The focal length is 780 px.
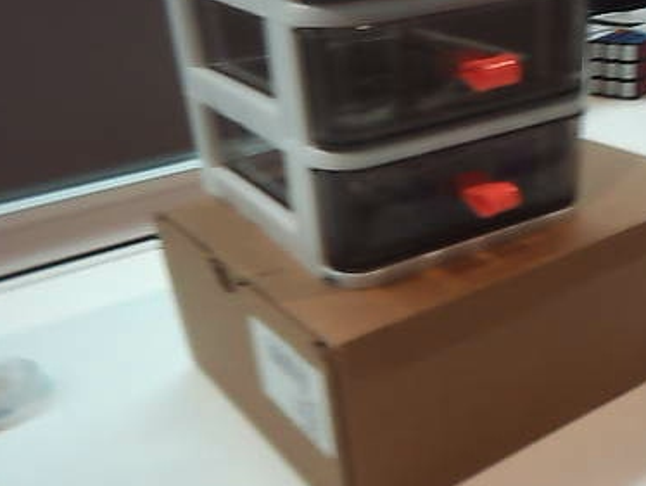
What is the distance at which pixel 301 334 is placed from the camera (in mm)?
287

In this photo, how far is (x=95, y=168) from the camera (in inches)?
27.74

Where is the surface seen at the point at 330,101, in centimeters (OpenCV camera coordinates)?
(0.3, -5.0, 28.2)

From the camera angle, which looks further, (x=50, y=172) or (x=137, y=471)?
(x=50, y=172)

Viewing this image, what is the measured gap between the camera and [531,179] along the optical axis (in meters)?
0.328

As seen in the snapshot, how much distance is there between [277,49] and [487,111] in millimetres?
83

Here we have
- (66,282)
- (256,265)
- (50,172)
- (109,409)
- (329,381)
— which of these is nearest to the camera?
(329,381)

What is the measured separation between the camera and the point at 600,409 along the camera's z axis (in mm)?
360

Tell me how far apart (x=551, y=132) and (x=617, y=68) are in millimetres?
574

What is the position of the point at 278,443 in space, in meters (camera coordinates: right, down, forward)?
(-0.020, 0.091, 0.354)

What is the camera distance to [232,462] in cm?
35.9

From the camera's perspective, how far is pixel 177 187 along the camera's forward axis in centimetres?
71.5

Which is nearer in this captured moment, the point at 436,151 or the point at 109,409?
the point at 436,151

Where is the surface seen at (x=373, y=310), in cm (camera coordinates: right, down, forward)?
(1.9, 2.5, 28.9)

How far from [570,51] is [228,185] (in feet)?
0.567

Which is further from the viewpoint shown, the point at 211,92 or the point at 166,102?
the point at 166,102

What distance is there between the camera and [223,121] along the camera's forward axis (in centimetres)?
39.9

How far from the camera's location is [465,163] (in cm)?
31.0

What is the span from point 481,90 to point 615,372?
0.503 ft

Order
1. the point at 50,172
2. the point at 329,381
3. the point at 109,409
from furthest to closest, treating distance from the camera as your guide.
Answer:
the point at 50,172 → the point at 109,409 → the point at 329,381

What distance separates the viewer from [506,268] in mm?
310

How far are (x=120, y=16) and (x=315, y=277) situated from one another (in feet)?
1.417

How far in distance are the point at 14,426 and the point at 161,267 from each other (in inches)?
7.08
